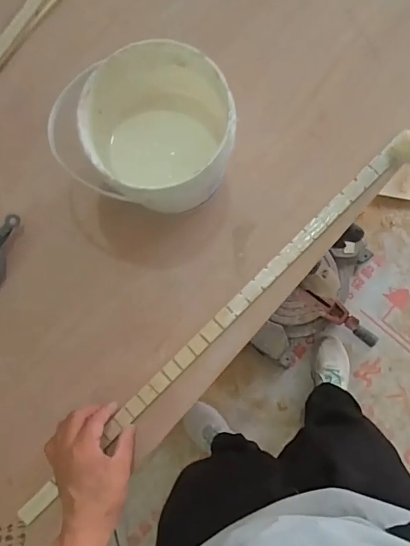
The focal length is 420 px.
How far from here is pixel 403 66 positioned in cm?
57.0

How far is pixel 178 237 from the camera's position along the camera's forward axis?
55.9 cm

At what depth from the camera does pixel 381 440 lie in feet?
2.35

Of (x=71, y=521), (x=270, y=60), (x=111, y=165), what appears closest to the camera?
(x=71, y=521)

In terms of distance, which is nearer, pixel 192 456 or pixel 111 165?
pixel 111 165

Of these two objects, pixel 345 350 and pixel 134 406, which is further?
pixel 345 350

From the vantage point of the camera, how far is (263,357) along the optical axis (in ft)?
4.07

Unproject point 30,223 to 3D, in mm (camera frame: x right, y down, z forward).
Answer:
(-236, -67, 575)

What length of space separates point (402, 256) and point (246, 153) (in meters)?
0.88

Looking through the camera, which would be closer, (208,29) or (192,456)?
(208,29)

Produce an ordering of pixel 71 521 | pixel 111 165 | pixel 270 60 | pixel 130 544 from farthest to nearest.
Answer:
1. pixel 130 544
2. pixel 270 60
3. pixel 111 165
4. pixel 71 521

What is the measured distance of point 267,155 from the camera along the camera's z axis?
56.4 cm

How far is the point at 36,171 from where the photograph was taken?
591 millimetres

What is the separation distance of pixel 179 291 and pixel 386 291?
906 mm

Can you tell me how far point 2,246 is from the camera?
0.56 meters

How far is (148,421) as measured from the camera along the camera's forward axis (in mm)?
533

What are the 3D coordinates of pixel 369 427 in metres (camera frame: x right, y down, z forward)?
(0.294, 0.276, 0.758)

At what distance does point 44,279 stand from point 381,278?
101.2 cm

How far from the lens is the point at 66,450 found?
463 mm

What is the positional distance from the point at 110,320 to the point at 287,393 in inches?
33.05

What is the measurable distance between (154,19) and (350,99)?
0.30m

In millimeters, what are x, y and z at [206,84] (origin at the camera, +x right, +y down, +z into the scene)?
(2, -205, 463)

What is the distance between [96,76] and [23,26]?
260 mm
